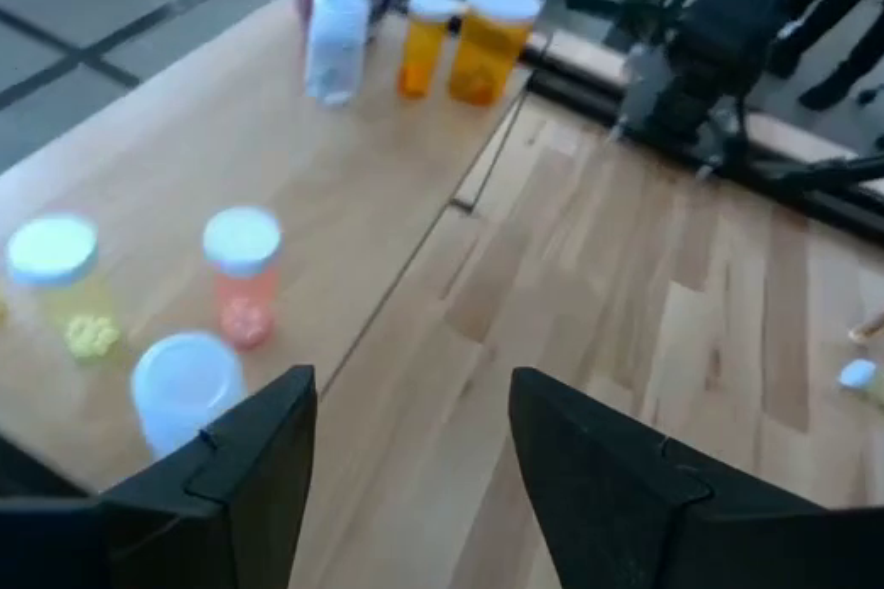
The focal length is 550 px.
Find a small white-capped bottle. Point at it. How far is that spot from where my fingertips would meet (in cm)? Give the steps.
Where the fingertips would meet: pixel (424, 395), depth ≈ 11.0 cm
Small white-capped bottle: pixel (338, 67), depth ≈ 33.4 cm
Ahead = object depth - fingertip depth = 33.4 - 11.0 = 22.4 cm
Right of the fingertips ≈ -3.1 cm
Down from the fingertips ≈ -16.0 cm
Straight-line distance = √(ahead² + right² + down²) = √(22.4² + (-3.1)² + (-16.0)²) = 27.7 cm
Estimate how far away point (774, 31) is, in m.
0.522
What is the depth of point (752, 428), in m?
0.433
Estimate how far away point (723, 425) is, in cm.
43.1
